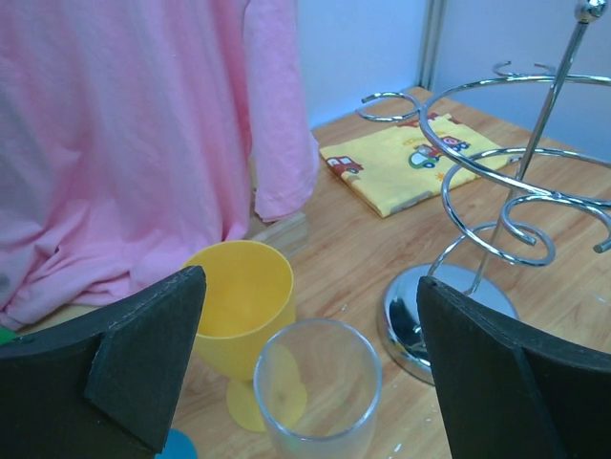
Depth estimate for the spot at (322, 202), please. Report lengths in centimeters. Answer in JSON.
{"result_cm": 56.9}

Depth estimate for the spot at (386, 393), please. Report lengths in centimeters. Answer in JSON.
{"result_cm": 35.5}

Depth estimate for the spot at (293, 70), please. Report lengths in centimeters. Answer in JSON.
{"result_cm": 28.0}

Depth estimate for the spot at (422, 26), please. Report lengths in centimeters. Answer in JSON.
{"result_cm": 80.9}

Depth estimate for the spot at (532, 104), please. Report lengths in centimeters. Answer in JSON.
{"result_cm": 72.0}

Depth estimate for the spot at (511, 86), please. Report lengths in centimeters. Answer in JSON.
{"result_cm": 73.7}

